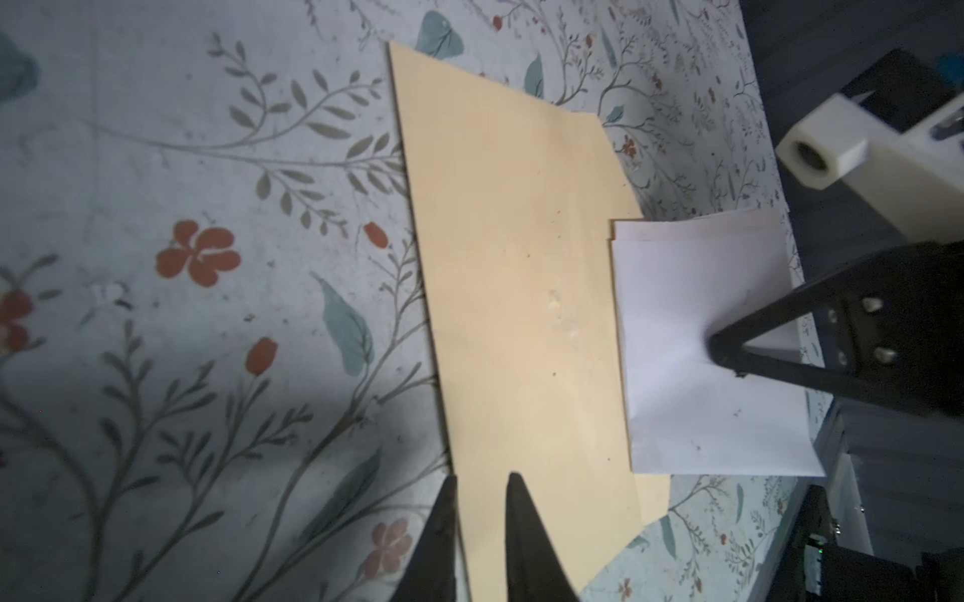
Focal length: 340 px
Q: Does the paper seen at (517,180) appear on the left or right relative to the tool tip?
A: right
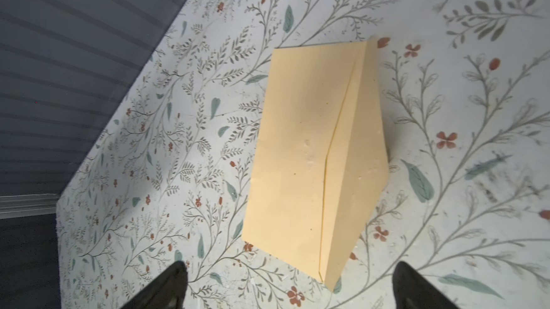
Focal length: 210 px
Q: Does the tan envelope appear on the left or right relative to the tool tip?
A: right
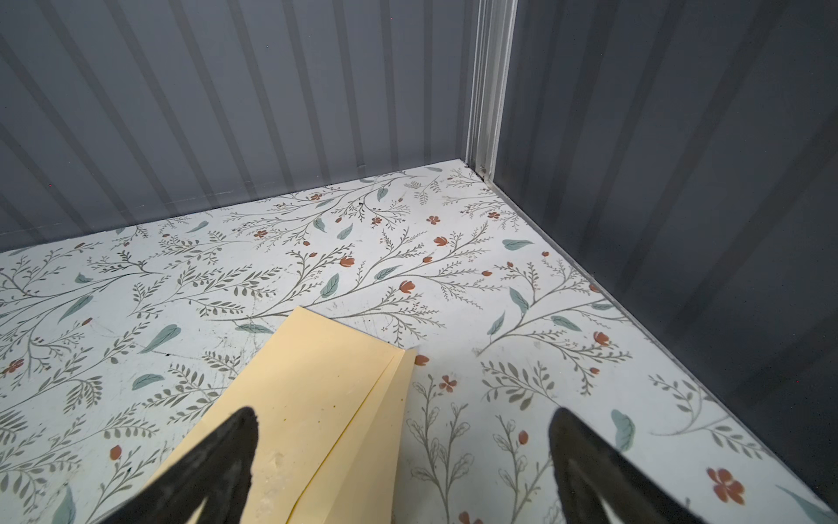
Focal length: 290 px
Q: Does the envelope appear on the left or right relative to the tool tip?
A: left
